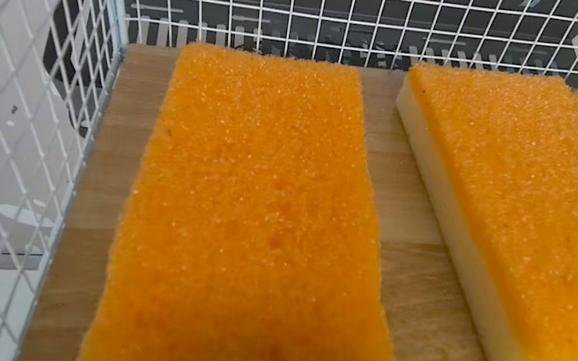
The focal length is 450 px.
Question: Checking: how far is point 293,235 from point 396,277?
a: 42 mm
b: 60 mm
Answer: a

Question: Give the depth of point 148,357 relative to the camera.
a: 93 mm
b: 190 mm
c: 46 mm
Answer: a

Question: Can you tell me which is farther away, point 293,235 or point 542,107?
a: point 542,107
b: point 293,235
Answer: a

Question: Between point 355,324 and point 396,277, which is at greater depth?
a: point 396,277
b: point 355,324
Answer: a

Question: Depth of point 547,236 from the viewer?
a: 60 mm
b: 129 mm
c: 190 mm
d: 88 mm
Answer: b

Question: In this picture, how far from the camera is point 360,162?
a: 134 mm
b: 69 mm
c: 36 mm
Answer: a

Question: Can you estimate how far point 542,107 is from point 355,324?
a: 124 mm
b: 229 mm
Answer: a

